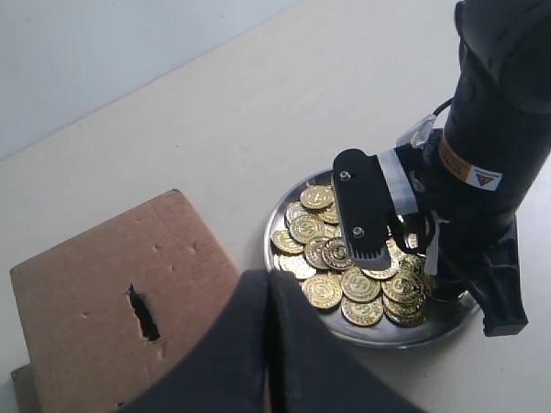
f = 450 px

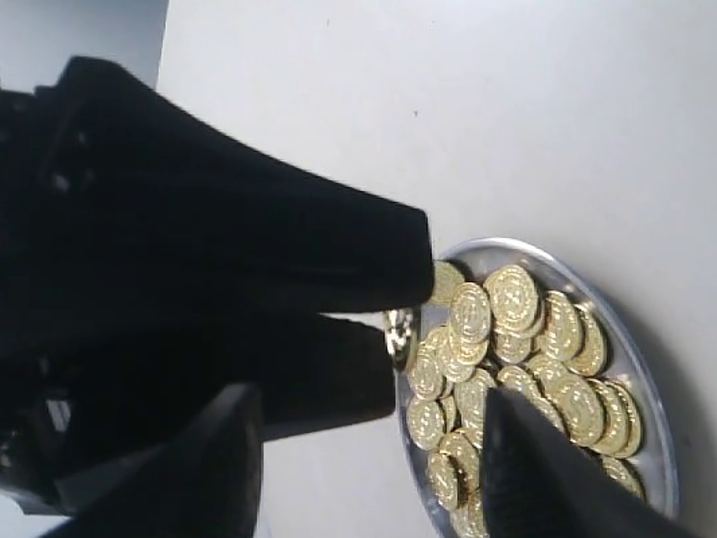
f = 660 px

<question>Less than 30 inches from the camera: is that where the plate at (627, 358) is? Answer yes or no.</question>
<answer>Yes.</answer>
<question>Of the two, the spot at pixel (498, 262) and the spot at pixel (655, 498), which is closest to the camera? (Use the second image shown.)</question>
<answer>It's the spot at pixel (655, 498).</answer>
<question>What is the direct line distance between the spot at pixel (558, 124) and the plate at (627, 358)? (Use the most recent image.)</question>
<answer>Straight line: 4.6 inches.</answer>
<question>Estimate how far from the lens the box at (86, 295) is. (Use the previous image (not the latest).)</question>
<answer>The camera is 11.7 inches from the box at (86, 295).</answer>
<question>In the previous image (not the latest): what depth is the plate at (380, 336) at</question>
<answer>It's about 14.5 inches away.</answer>
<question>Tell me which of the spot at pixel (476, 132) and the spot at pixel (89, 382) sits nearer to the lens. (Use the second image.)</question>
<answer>The spot at pixel (89, 382), by the look of it.</answer>
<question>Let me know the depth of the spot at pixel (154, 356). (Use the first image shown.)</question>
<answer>I'd say 10.4 inches.</answer>
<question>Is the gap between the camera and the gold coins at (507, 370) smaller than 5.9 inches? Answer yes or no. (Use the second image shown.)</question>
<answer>No.</answer>
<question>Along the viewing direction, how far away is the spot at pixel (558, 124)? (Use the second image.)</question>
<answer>About 12.7 inches.</answer>
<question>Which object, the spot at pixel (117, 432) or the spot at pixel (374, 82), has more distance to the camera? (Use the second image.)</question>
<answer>The more distant is the spot at pixel (374, 82).</answer>
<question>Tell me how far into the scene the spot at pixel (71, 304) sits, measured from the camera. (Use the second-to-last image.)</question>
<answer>About 11.6 inches from the camera.</answer>
